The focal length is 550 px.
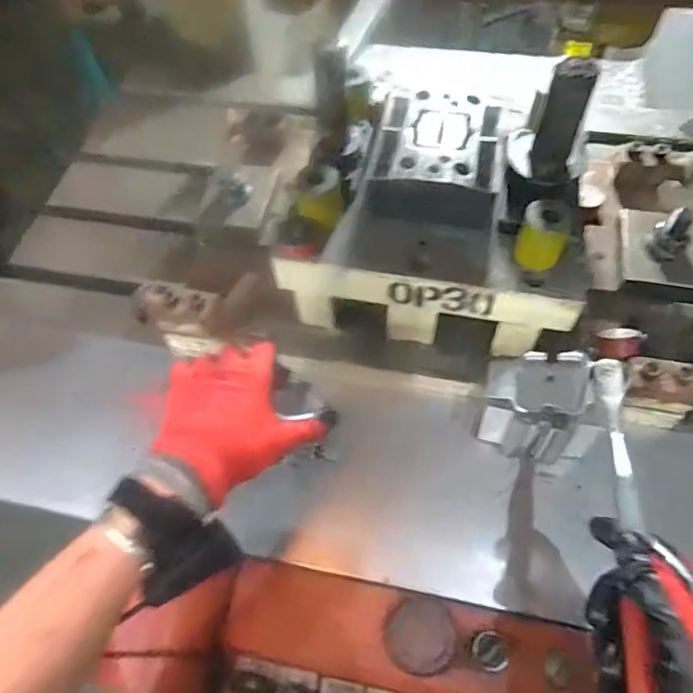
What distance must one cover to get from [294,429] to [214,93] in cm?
73.3

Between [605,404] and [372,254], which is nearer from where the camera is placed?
[605,404]

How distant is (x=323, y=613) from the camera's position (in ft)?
1.652

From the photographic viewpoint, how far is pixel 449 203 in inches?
19.60

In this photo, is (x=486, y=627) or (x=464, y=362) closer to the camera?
(x=486, y=627)

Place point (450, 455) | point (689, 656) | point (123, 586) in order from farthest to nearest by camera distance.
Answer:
1. point (450, 455)
2. point (123, 586)
3. point (689, 656)

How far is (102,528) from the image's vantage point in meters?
0.354

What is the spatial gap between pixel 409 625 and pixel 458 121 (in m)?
0.457

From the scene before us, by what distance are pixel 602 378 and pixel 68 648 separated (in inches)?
15.92

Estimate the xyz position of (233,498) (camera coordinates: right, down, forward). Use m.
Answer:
(-0.111, 0.149, 0.540)

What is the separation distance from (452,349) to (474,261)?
0.388 ft

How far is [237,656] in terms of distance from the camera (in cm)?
49.6

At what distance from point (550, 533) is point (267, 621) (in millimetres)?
288

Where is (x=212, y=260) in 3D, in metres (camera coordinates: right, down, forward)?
(-0.159, -0.103, 0.654)

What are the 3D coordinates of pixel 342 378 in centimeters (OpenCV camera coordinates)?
(-0.4, 3.4, 59.6)

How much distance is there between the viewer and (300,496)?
0.560 meters

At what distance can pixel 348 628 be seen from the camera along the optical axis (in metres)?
0.497

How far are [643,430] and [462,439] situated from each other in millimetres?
191

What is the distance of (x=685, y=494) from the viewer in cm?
56.3

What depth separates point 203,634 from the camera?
0.493 m

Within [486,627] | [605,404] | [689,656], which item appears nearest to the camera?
[689,656]

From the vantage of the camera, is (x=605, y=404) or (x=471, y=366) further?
(x=471, y=366)

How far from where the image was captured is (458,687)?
0.468 metres
